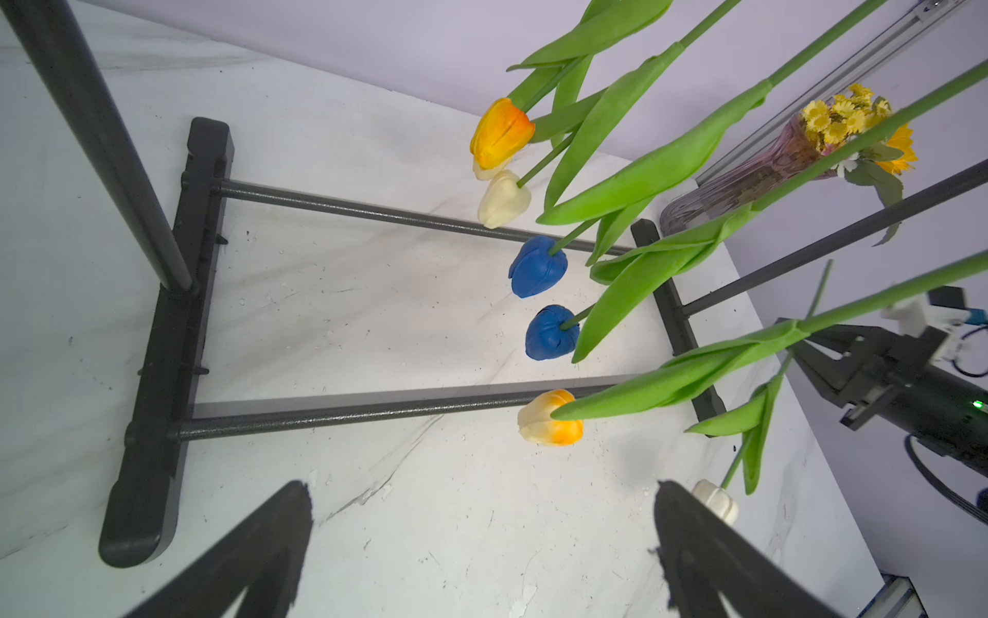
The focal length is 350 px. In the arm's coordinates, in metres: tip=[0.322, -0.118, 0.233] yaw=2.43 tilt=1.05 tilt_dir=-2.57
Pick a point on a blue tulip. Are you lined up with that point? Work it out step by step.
Blue tulip: at (536, 271)
Going straight down, the gripper lands at: (363, 510)
Gap right in the image ≈ 0.073 m
Gap up in the image ≈ 0.136 m
Image right, in the arm's axes = (cos(yaw), sin(yaw)) = (cos(2.43), sin(2.43)) = (-0.757, 0.653)
Image up, in the arm's axes = (-sin(yaw), cos(yaw)) = (-0.653, -0.757)
Move = gap right × image right + gap up × image up = 0.073 × (-0.757, 0.653) + 0.136 × (-0.653, -0.757) = (-0.144, -0.055) m
Goal = tip + move = (0.322, -0.118) + (-0.144, -0.055) = (0.178, -0.173) m
Length of the move = √((-0.144)² + (-0.055)²) = 0.154 m
Lined up (within 0.02 m)? 0.154 ≥ 0.02, so no
